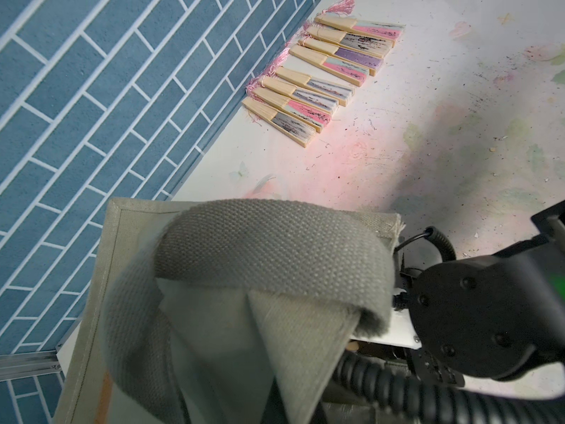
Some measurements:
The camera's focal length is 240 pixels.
Weighing pixel (393,78) against pixel (82,74) for camera distance, the nearer is pixel (82,74).
From the lens, pixel (74,122) is about 15.9 inches away.
The camera is separated from pixel (399,101) by 17.0 inches.
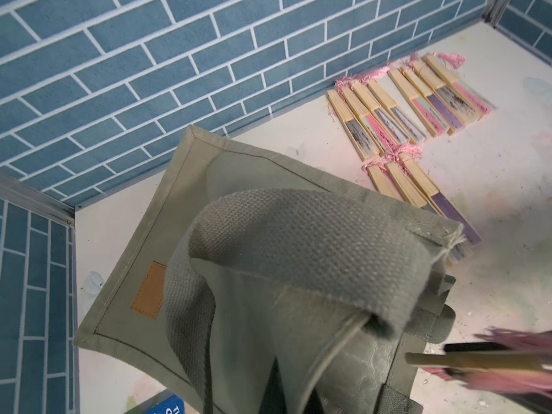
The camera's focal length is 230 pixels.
From the lens, pixel (232,84) is about 20.6 inches away.
The camera is separated from pixel (304,78) by 22.2 inches.
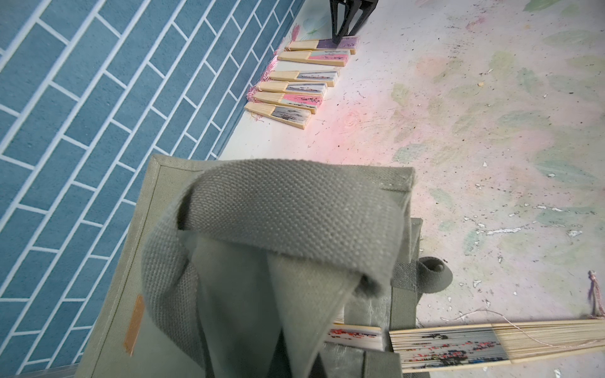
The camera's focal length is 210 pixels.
From the lens, pixel (493,323) is about 9.4 inches away.
The camera is separated from pixel (494,60) by 13.0 inches.
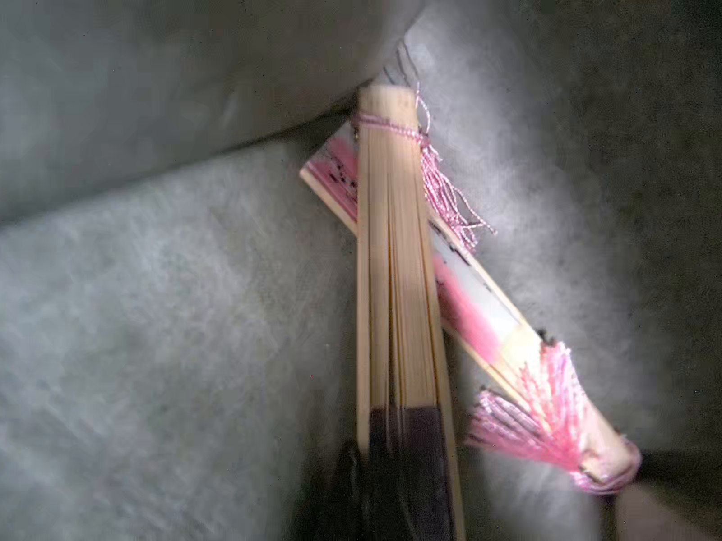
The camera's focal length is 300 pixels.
From the lens, pixel (96,402) is about 2.5 inches away.
The camera is separated from pixel (251,196) by 3.1 inches.
